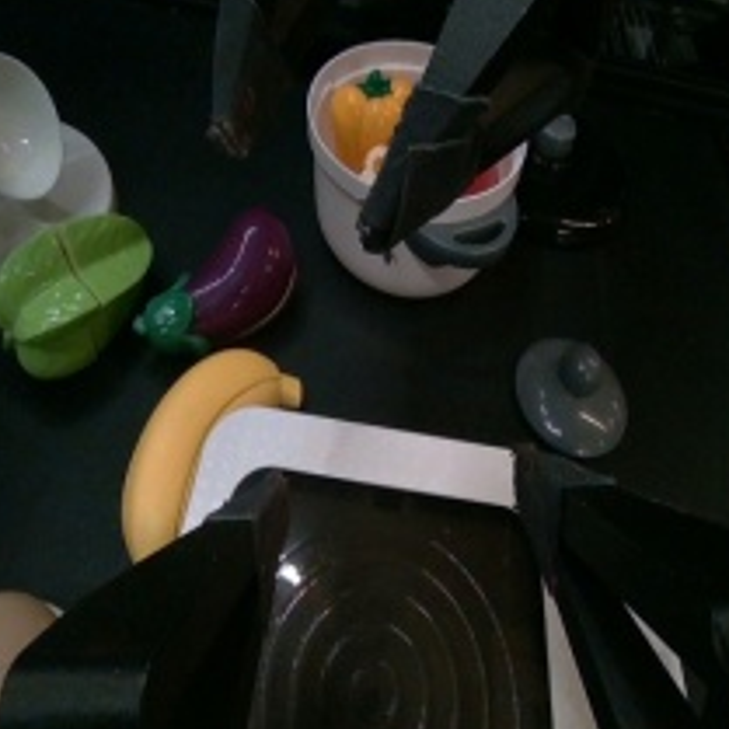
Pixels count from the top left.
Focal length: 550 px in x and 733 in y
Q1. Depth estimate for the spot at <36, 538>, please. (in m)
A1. Around 0.201 meters.

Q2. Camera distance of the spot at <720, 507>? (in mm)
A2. Around 222 millimeters.

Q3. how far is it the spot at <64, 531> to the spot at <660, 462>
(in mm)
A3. Around 242 millimeters.

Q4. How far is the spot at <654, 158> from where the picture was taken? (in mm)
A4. Around 345 millimeters.

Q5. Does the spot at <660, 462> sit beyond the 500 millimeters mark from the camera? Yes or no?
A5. No.

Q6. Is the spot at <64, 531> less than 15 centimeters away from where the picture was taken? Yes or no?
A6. No.

